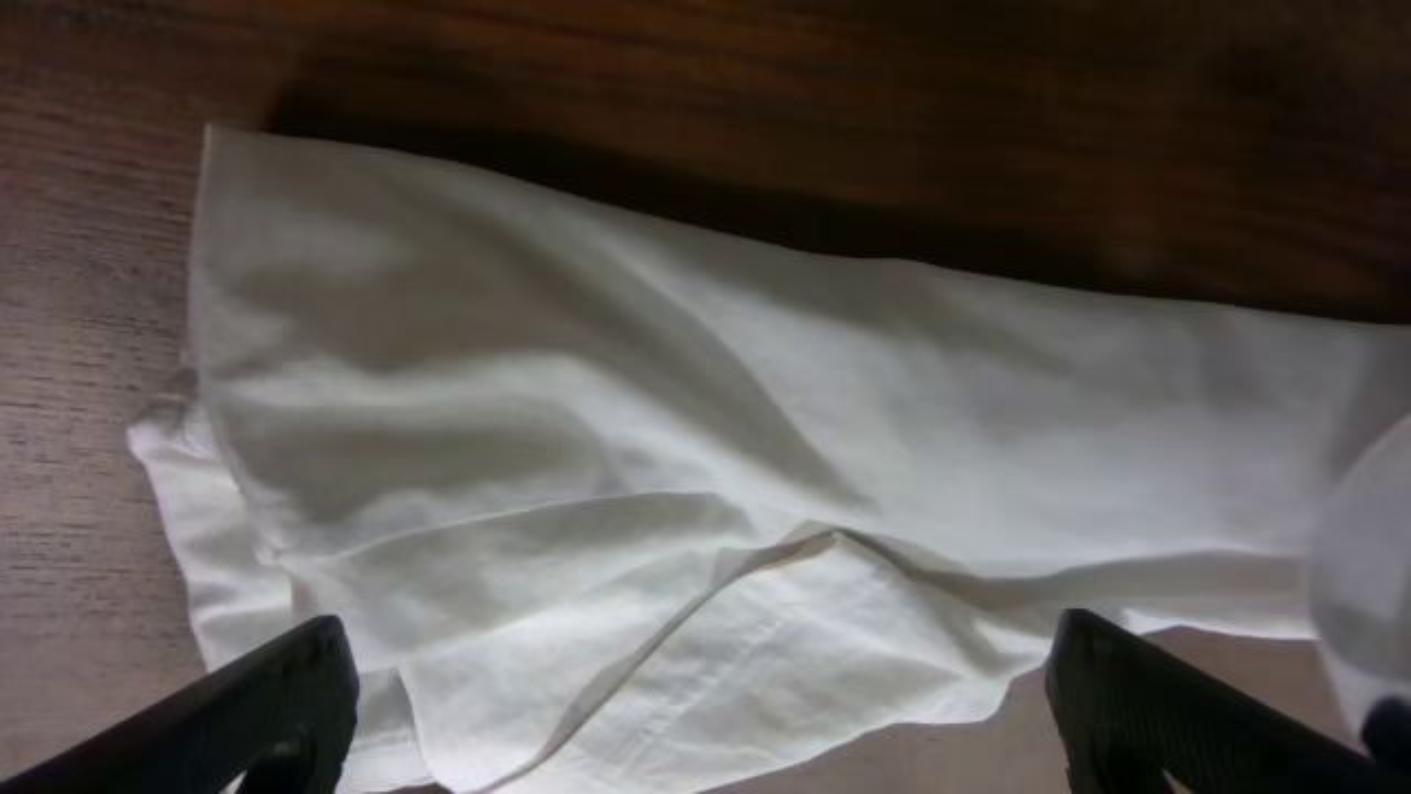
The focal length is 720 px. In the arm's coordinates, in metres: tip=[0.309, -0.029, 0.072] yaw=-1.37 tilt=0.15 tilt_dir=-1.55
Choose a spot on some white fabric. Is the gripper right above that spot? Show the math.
White fabric: pixel (697, 486)
Spot straight below the gripper: (660, 421)
Gap right in the picture ≈ 0.008 m
Gap up in the picture ≈ -0.019 m
Picture right, in the arm's axes = (cos(yaw), sin(yaw)) = (cos(-1.37), sin(-1.37)) = (0.199, -0.980)
Picture up, in the arm's axes = (-sin(yaw), cos(yaw)) = (0.980, 0.199)
Move = gap right × picture right + gap up × picture up = 0.008 × (0.199, -0.980) + (-0.019) × (0.980, 0.199) = (-0.017, -0.012) m
New position = tip + move = (0.309, -0.029) + (-0.017, -0.012) = (0.292, -0.041) m
Length of the move = √((-0.017)² + (-0.012)²) = 0.021 m
Lined up (within 0.02 m)? 0.021 ≥ 0.02, so no
